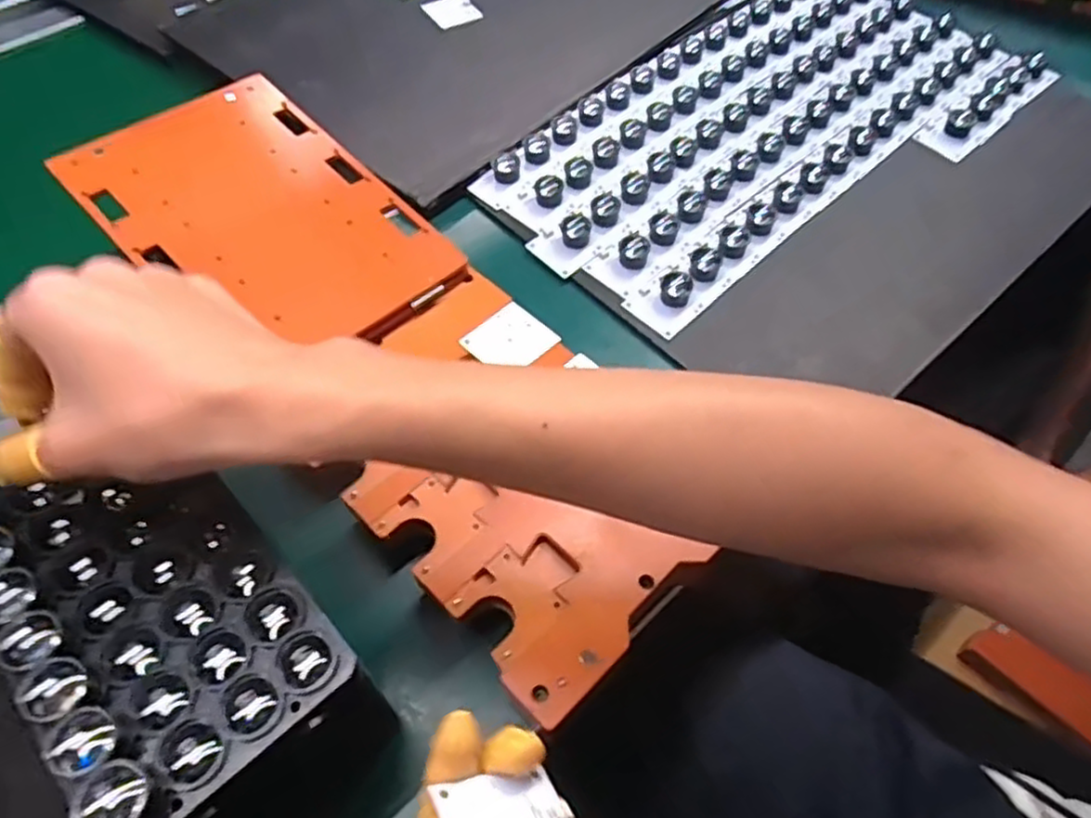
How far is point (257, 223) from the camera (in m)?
0.469
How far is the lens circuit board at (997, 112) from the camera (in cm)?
62.8
